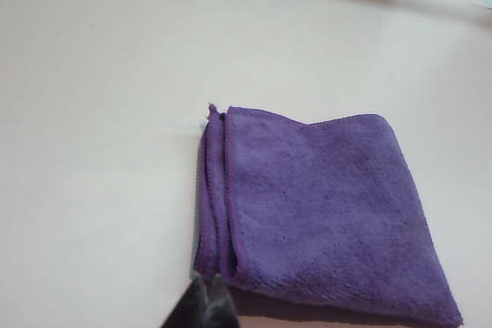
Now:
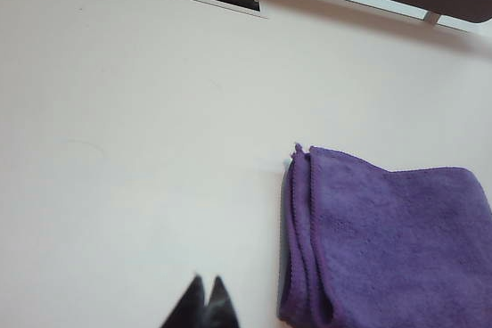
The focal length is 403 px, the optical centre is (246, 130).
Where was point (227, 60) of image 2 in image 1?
[140, 24]
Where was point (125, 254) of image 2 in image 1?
[21, 235]
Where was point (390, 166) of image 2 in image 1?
[307, 119]
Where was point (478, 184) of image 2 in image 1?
[388, 128]
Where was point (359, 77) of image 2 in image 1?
[281, 34]
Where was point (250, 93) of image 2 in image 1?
[165, 57]
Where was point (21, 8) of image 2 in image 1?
out of view
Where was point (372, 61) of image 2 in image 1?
[294, 18]
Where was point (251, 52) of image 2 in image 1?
[167, 14]
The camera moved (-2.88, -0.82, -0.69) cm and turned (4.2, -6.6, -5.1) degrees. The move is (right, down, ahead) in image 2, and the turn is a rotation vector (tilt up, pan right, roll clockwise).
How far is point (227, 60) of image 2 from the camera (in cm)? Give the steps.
In image 1: (140, 24)
Lens distortion: small
Without the rotation = (140, 24) rotated by (-4.2, 6.6, 5.1) degrees = (198, 50)
Parallax in x = 198 - 227 = -29 px
Pixels from centre = 198 - 246 = -48 px
Depth = (focal length × move right - pixels from centre × move ahead) / parallax = (403 × (-2.88) - (-48) × (-0.69)) / (-29) = (-1160.64 - 33.12) / (-29) = -1193.76 / (-29) = 41.2 cm
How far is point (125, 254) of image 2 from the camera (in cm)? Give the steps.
In image 1: (21, 235)
Lens distortion: small
Without the rotation = (21, 235) rotated by (-4.2, 6.6, 5.1) degrees = (66, 242)
Parallax in x = 66 - 125 = -59 px
Pixels from centre = 66 - 246 = -180 px
Depth = (focal length × move right - pixels from centre × move ahead) / parallax = (403 × (-2.88) - (-180) × (-0.69)) / (-59) = (-1160.64 - 124.2) / (-59) = -1284.84 / (-59) = 21.8 cm
